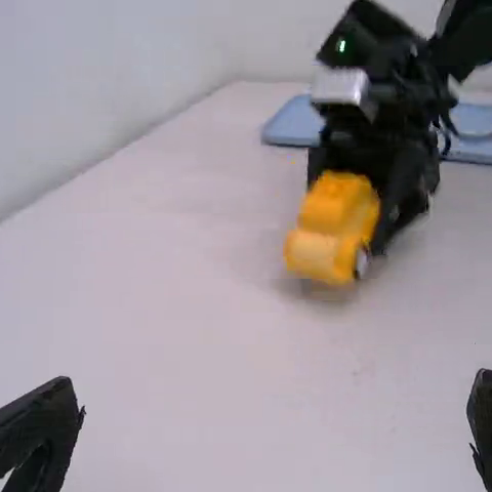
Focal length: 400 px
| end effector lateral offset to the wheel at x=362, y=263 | 6.5 cm right. |
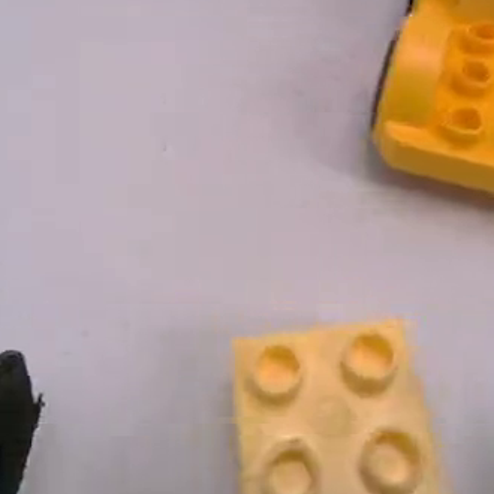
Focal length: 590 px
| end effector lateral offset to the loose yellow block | 0.9 cm right. |
